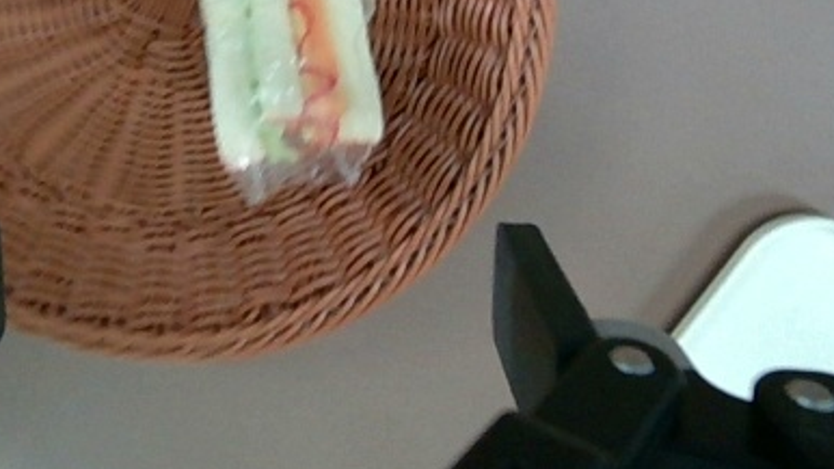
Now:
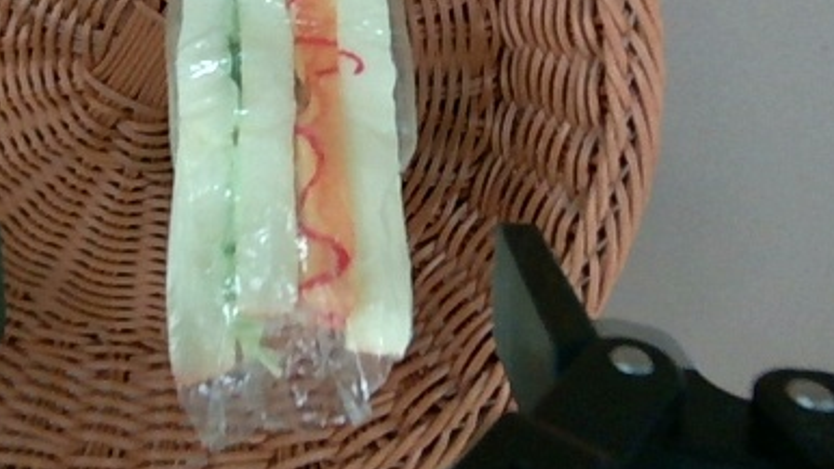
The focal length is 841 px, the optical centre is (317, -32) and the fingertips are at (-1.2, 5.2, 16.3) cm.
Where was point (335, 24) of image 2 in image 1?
out of view
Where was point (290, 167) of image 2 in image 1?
[289, 26]
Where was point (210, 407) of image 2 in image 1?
[252, 179]
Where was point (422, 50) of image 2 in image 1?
out of view
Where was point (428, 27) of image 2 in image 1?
out of view
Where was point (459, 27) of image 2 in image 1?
out of view
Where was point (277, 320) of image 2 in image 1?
[292, 122]
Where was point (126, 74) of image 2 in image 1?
[151, 4]
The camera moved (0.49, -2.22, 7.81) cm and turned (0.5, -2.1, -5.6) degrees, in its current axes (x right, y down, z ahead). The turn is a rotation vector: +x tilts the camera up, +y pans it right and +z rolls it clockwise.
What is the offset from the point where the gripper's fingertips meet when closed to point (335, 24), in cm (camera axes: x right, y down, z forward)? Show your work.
In image 1: out of view, so can't triangulate
Depth by eye ≈ 19.4 cm
Right of the camera = (x - centre x) · depth / focal length = (335 - 317) · 19.4 / 841 = 0.4 cm
Down from the camera = (y - centre y) · depth / focal length = (24 - (-32)) · 19.4 / 841 = 1.3 cm
From the fingertips = (right, down, depth) - fingertips = (0.4, 1.3, 19.4) - (-1.2, 5.2, 16.3) = (1.6, -3.9, 3.1) cm
If I closed now, would that point be between the fingertips? no
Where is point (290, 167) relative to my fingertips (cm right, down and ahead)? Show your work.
In image 1: (289, 26)
Lens distortion: small
Without the rotation = (289, 26) rotated by (-0.5, 2.1, 5.6) degrees = (314, 32)
Parallax in y = 32 - 167 = -135 px
Pixels from centre = 32 - (-32) = 64 px
Depth = (focal length · move down - pixels from centre · move ahead) / parallax = (841 · (-2.22) - 64 · 7.81) / (-135) = (-1867.02 - 499.84) / (-135) = -2366.86 / (-135) = 17.5 cm
Right of the camera = (x - centre x) · depth / focal length = (290 - 317) · 17.5 / 841 = -0.6 cm
Down from the camera = (y - centre y) · depth / focal length = (167 - (-32)) · 17.5 / 841 = 4.1 cm
From the fingertips = (right, down, depth) - fingertips = (-0.6, 4.1, 17.5) - (-1.2, 5.2, 16.3) = (0.6, -1.1, 1.2) cm
If I closed now, would that point be between the fingertips? maybe
